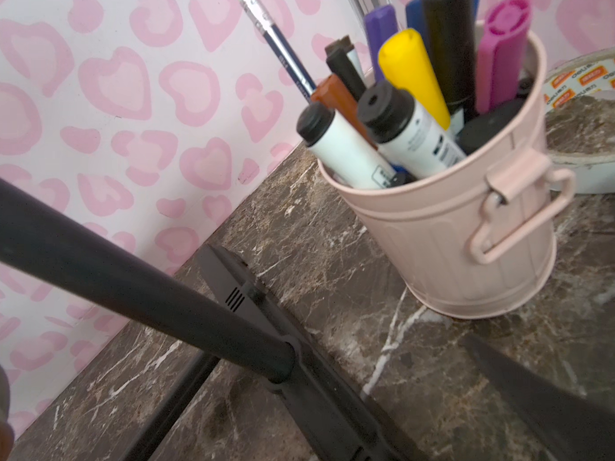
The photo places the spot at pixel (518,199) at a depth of eleven centimetres.
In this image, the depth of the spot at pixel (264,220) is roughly thirty-six centimetres.
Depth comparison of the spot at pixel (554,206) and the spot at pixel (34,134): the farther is the spot at pixel (34,134).
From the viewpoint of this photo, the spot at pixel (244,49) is thirty-seven centimetres away.
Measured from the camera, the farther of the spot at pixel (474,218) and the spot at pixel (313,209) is the spot at pixel (313,209).
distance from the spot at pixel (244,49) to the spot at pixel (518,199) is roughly thirty-seven centimetres
